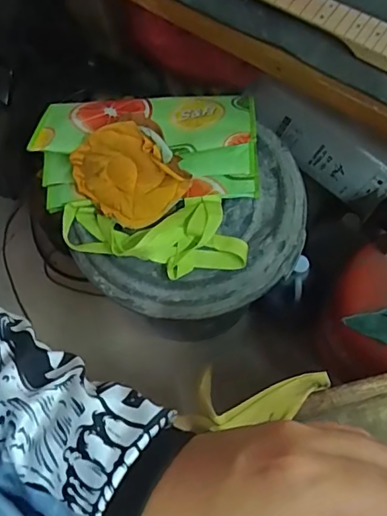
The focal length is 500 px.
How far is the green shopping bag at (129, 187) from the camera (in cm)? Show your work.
Opposite edges: (27, 149), (256, 149)
Real span ≈ 39.1 cm
Apparent span = 256 − 27 = 229 px
Depth = focal length × real span / apparent span = 500 × 39.1 / 229 = 85.4 cm
